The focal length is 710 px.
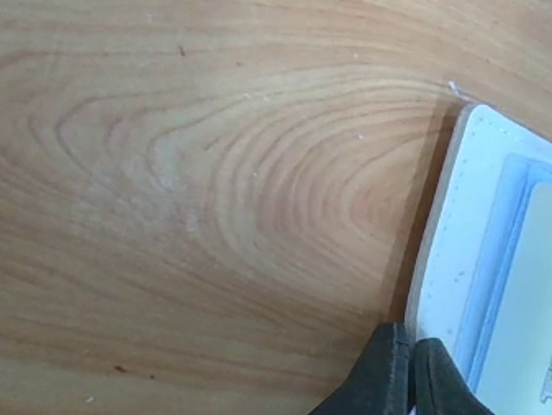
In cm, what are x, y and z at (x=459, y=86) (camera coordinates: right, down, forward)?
(4.0, -2.7, 15.3)

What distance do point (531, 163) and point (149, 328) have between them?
9.2cm

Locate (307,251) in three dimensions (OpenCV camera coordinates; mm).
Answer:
(6, 9, 139)

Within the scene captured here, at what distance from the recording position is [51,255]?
118 millimetres

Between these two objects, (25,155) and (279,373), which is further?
(279,373)

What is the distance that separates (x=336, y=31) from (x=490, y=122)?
0.040m

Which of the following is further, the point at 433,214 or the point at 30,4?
the point at 433,214

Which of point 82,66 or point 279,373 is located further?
point 279,373

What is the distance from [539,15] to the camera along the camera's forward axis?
0.529 ft

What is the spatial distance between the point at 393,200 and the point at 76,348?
6.7 centimetres

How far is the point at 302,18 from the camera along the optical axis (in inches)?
5.25

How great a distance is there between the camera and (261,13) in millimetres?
130

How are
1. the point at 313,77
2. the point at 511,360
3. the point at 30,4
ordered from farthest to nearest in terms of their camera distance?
the point at 511,360
the point at 313,77
the point at 30,4

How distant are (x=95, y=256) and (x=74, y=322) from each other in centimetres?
1.1

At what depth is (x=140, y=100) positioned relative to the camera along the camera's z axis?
0.399ft

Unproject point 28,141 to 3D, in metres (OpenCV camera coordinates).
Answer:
(-0.036, -0.009, 0.115)

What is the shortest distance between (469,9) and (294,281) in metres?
0.070

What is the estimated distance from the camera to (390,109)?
0.145 metres

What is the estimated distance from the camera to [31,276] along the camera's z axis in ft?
0.384

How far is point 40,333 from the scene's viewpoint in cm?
11.8

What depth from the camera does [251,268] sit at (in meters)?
0.134

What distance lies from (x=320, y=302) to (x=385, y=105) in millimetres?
42

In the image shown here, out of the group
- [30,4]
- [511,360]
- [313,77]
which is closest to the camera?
[30,4]
